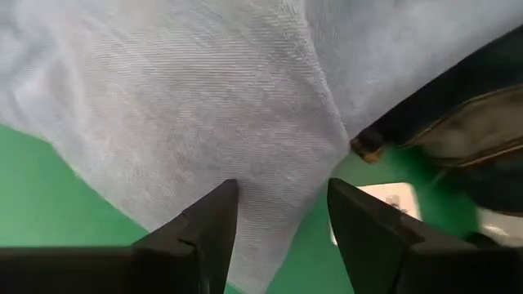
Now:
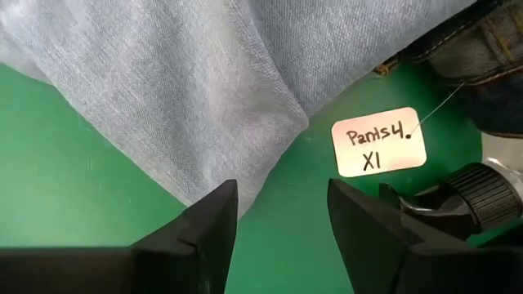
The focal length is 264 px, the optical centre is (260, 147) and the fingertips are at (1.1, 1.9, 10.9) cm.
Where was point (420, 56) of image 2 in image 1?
[406, 143]
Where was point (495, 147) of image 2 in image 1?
[490, 219]
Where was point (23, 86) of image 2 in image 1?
[26, 145]
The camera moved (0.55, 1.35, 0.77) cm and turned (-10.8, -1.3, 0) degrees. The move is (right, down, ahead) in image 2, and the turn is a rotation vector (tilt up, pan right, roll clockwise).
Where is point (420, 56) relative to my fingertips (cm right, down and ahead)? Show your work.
Match in image 1: (406, 143)
Lens distortion: small
With the camera's turn undone = (406, 143) rotated by (10.8, 1.3, 0) degrees = (417, 92)
Shift in y = 92 − 56 = 36 px
Pixels from centre = 92 − 147 = -55 px
Depth = (focal length × move down − pixels from centre × move ahead) ÷ shift = (264 × 1.35 − (-55) × 0.77) ÷ 36 = (356.4 − (-42.35)) ÷ 36 = 398.75 ÷ 36 = 11.1 cm
Right of the camera = (x − centre x) × depth ÷ focal length = (420 − 260) × 11.1 ÷ 264 = 6.7 cm
Down from the camera = (y − centre y) × depth ÷ focal length = (56 − 147) × 11.1 ÷ 264 = -3.8 cm
From the fingertips = (right, down, depth) − fingertips = (6.7, -3.8, 11.1) − (1.1, 1.9, 10.9) = (5.6, -5.7, 0.2) cm
Between the fingers? no
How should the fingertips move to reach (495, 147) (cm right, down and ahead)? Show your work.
Match in image 1: (490, 219)
Lens distortion: small, but the shift is too small to rely on once the turn is undone
Depth by eye ≈ 14.2 cm
Right of the camera ≈ 12.8 cm
Down from the camera ≈ 0.0 cm
From the fingertips = (right, down, depth) − fingertips = (12.8, 0.0, 14.2) − (1.1, 1.9, 10.9) = (11.7, -1.9, 3.3) cm
Between the fingers? no
